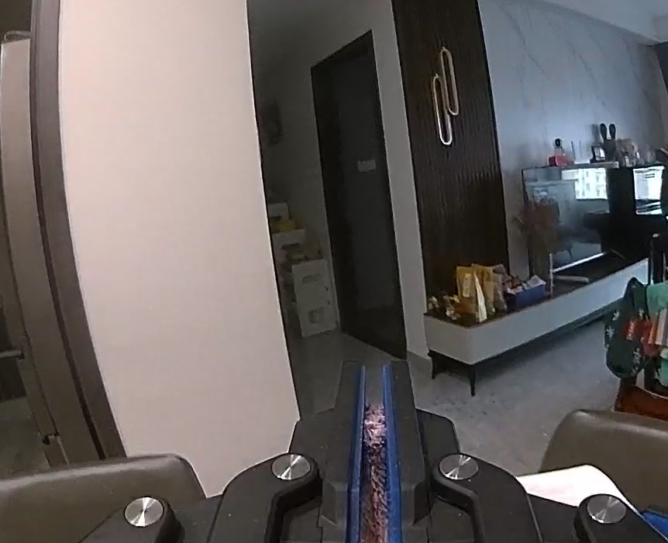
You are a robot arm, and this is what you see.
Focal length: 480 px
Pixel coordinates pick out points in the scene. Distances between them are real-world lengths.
est. distance point column 290, row 276 to point column 132, row 331 = 8.0 feet
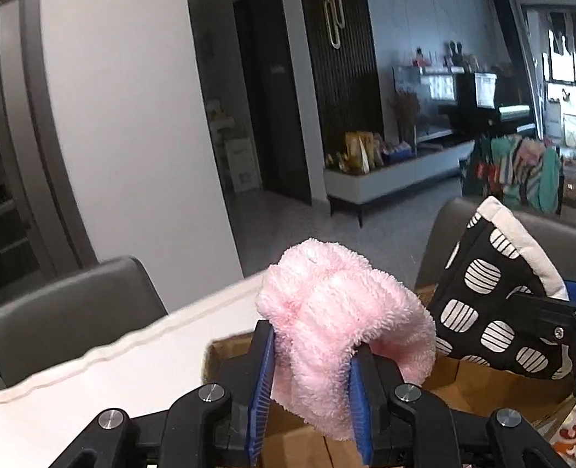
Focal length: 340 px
est. distance point column 288, row 225 to point column 384, row 101 = 4.5 feet
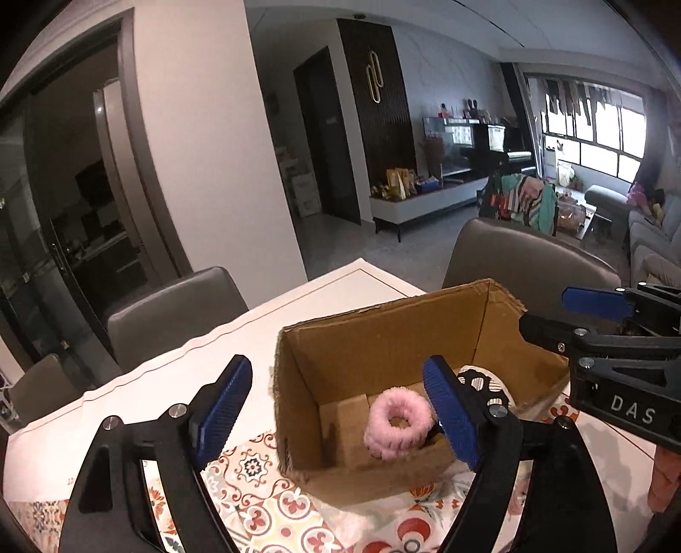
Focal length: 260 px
est. distance point column 268, row 394 to point column 408, row 252 = 6.7 feet
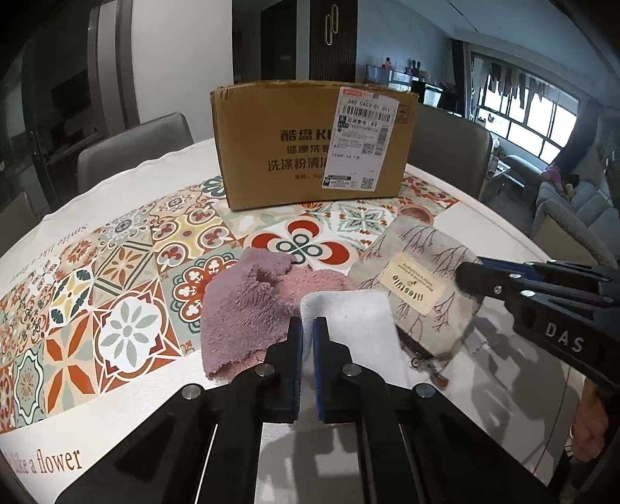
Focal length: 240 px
est. distance point column 211, row 296 to point column 372, row 150 = 0.8 feet
